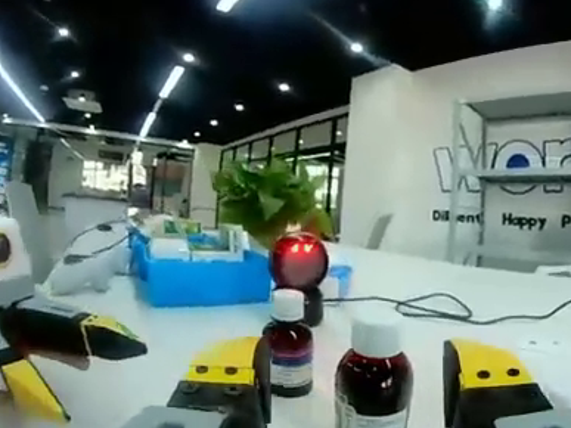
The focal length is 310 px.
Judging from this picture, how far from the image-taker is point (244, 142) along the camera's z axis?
687.1cm

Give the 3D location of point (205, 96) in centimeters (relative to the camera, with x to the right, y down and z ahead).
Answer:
(-150.3, -200.9, 518.4)

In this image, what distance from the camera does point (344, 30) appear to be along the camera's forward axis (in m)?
2.919

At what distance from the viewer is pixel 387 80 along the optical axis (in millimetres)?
2937

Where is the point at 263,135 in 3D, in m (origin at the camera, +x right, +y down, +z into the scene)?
(-0.486, -1.579, 6.238)

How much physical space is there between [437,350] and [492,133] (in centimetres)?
255.7

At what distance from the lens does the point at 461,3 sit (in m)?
2.007

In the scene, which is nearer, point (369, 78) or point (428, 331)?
point (428, 331)

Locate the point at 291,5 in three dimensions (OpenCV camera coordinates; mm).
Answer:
(-63, -2065, 2645)

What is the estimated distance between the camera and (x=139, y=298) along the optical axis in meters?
0.492

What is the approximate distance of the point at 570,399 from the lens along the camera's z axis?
161 millimetres

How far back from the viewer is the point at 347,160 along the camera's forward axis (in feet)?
11.067

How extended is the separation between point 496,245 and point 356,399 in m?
2.569

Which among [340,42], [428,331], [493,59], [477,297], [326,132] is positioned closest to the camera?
[428,331]

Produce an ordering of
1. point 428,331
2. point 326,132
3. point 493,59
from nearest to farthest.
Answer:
point 428,331 → point 493,59 → point 326,132

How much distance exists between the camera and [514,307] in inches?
18.10

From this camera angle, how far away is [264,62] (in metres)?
3.870

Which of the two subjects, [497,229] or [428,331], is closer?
[428,331]

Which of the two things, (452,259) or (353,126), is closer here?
(452,259)

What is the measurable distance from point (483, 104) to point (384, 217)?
3.864 feet

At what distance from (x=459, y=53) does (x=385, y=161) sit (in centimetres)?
136.0

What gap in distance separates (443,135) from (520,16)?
143.6 cm

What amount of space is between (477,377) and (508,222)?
2.605 m
